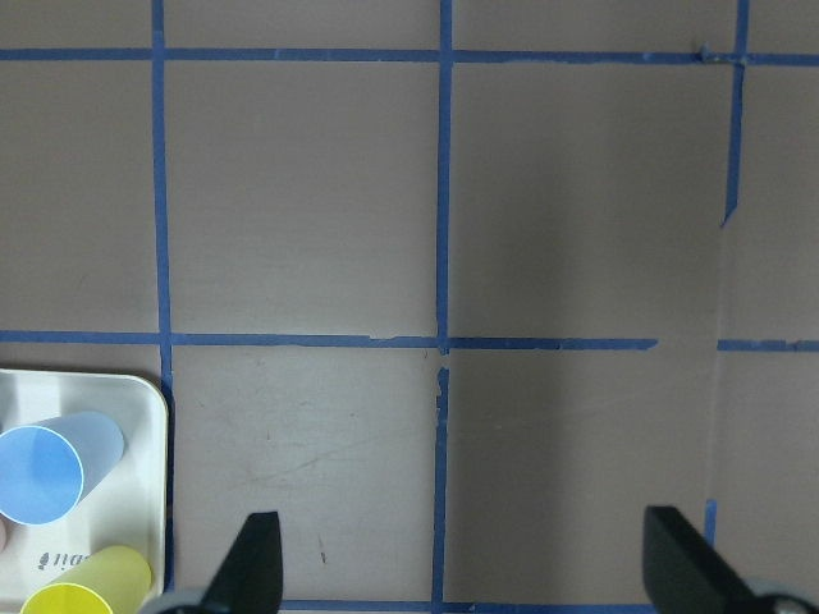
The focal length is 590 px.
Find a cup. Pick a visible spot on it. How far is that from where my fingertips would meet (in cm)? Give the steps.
Where the fingertips would meet: pixel (459, 522), depth: about 16.0 cm
Cup: pixel (55, 459), depth: about 49.7 cm
Forward = object depth - fingertip depth = 49.7 - 16.0 = 33.7 cm
Right of the fingertips: about -31.3 cm
Down from the fingertips: about 6.9 cm
Distance = sqrt(forward^2 + right^2 + down^2) = sqrt(33.7^2 + (-31.3)^2 + 6.9^2) = 46.5 cm
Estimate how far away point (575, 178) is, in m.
0.503
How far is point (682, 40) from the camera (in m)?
0.493
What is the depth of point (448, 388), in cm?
51.8
